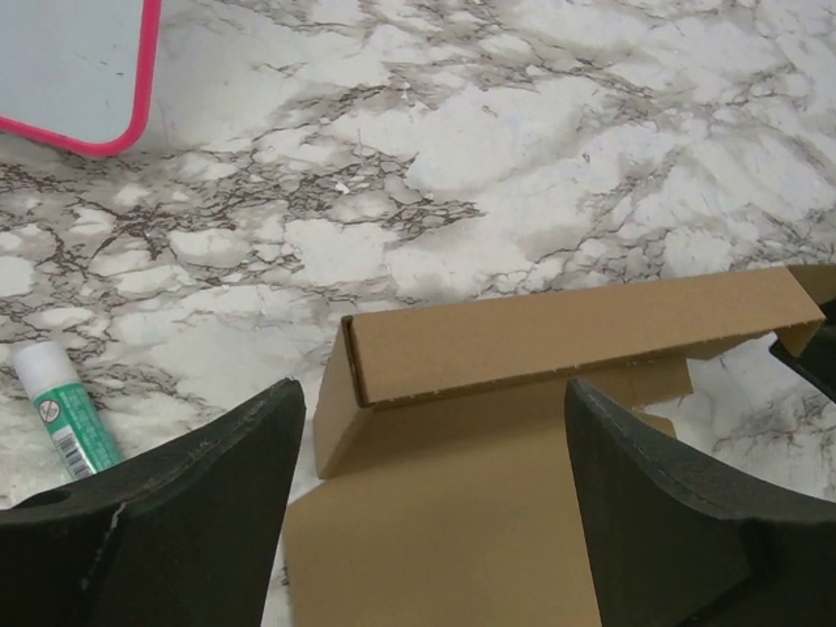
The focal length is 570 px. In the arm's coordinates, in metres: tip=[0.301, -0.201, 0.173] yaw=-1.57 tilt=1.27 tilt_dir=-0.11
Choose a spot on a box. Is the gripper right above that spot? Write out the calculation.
Box: at (436, 541)
Going straight down, the gripper lands at: (409, 409)
Offset right in the picture ≈ 0.054 m
Offset up in the picture ≈ -0.037 m
Picture right, in the arm's axes = (cos(yaw), sin(yaw)) = (cos(-1.57), sin(-1.57)) = (0.001, -1.000)
Picture up, in the arm's axes = (-sin(yaw), cos(yaw)) = (1.000, 0.001)
Move = offset right · picture right + offset up · picture up = 0.054 · (0.001, -1.000) + (-0.037) · (1.000, 0.001) = (-0.037, -0.054) m
Target = tip + move = (0.301, -0.201) + (-0.037, -0.054) = (0.264, -0.255) m
Distance to move = √((-0.037)² + (-0.054)²) = 0.065 m
Lined up (within 0.02 m)? 0.065 ≥ 0.02, so no
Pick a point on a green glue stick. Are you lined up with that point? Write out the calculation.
Green glue stick: at (45, 371)
Going straight down, the gripper lands at: (409, 409)
Offset right in the picture ≈ -0.131 m
Offset up in the picture ≈ 0.031 m
Picture right, in the arm's axes = (cos(yaw), sin(yaw)) = (cos(-1.57), sin(-1.57)) = (0.001, -1.000)
Picture up, in the arm's axes = (-sin(yaw), cos(yaw)) = (1.000, 0.001)
Move = offset right · picture right + offset up · picture up = -0.131 · (0.001, -1.000) + 0.031 · (1.000, 0.001) = (0.031, 0.131) m
Target = tip + move = (0.301, -0.201) + (0.031, 0.131) = (0.332, -0.070) m
Distance to move = √(0.031² + 0.131²) = 0.135 m
Lined up (within 0.02 m)? 0.135 ≥ 0.02, so no
